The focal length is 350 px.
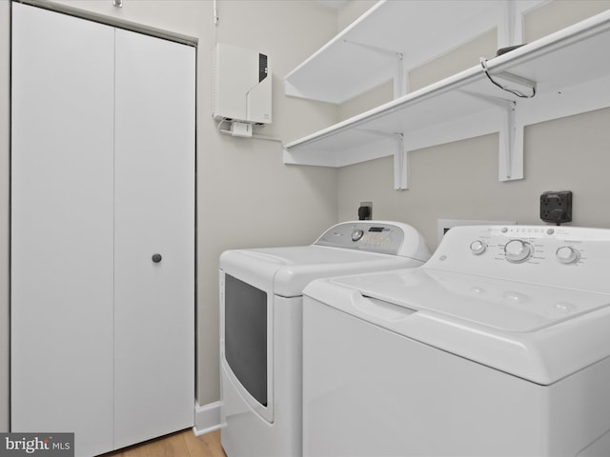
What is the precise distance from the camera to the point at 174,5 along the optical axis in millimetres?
1682

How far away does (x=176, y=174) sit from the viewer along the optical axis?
1.72 metres

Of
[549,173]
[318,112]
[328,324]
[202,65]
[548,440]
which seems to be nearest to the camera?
[548,440]

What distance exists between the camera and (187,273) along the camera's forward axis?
1763mm

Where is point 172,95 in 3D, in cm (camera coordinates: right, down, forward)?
(-65, -65, 170)

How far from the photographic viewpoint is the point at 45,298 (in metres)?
1.46

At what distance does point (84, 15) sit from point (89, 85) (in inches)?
12.1

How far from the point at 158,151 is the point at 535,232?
1556 millimetres

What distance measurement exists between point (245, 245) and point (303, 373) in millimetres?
1024

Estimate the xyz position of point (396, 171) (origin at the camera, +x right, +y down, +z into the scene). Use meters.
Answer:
(0.45, -0.28, 1.73)

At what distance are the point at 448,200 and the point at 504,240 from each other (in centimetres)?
53

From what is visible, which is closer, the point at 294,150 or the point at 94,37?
the point at 94,37

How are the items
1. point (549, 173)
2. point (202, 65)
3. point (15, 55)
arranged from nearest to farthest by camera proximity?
point (549, 173) < point (15, 55) < point (202, 65)

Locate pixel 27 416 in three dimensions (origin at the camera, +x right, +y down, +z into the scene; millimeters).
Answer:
(-1140, 772, 1438)

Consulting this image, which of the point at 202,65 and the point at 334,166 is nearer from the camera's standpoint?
the point at 202,65

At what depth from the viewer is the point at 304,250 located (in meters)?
1.55

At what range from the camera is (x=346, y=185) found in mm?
2166

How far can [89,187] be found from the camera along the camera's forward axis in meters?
1.53

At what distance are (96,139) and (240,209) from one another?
727mm

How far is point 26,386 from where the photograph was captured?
1438 mm

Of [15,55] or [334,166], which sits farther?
[334,166]

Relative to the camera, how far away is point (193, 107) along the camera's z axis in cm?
176

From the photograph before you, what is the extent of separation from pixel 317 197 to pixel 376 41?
0.90 metres
